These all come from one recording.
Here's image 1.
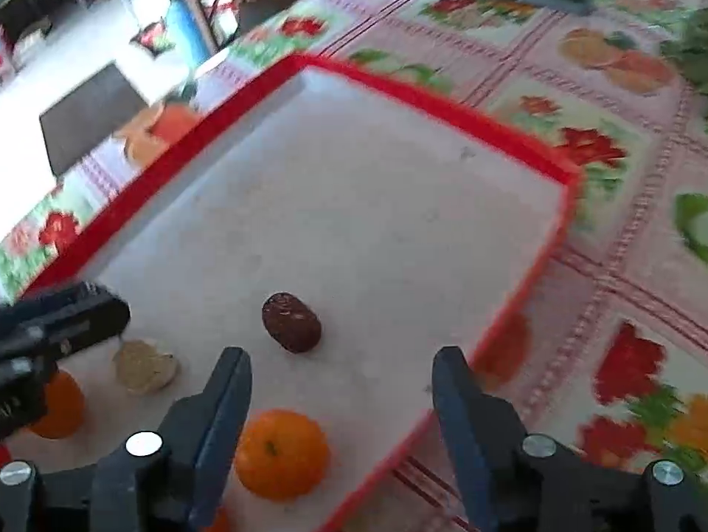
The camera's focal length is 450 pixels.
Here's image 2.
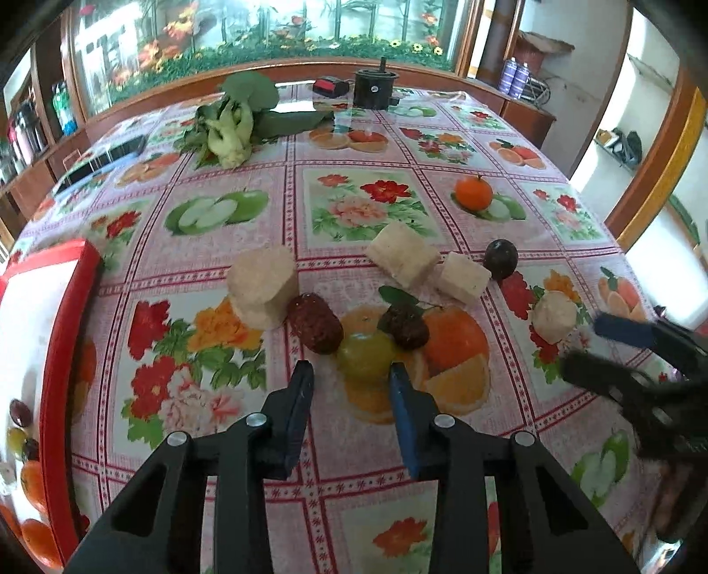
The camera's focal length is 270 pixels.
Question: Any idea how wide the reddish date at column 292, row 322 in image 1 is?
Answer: 0.8 inches.

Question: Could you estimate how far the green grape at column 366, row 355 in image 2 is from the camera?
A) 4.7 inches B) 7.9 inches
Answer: A) 4.7 inches

